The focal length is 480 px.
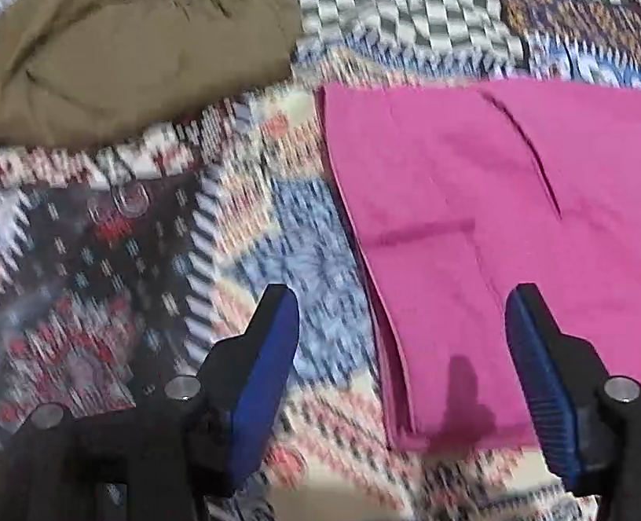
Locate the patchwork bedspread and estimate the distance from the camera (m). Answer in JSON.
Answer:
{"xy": [401, 6], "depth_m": 0.309}

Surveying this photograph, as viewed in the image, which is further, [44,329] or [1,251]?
[1,251]

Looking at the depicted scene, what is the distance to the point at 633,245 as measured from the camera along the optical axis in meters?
0.219

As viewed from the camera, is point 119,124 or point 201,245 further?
point 119,124

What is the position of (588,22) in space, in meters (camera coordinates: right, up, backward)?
(0.269, 0.237, -0.391)

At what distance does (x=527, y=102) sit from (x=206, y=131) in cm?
20.3

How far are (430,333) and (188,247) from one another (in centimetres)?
10.8

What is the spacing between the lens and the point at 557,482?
0.494 ft

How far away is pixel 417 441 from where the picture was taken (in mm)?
162

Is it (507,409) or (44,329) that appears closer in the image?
(507,409)

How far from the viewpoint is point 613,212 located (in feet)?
0.753

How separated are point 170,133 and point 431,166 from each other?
15.4 cm

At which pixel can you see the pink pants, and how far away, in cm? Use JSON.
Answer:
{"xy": [526, 210], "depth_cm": 21.5}

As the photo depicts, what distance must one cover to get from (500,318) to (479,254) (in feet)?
0.102

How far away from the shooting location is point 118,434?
7.5 cm

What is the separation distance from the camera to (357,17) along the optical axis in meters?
0.290

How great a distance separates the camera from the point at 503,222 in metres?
0.208

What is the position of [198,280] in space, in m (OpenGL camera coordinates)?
(-0.052, -0.009, -0.201)

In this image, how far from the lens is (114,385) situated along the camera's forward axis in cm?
18.0
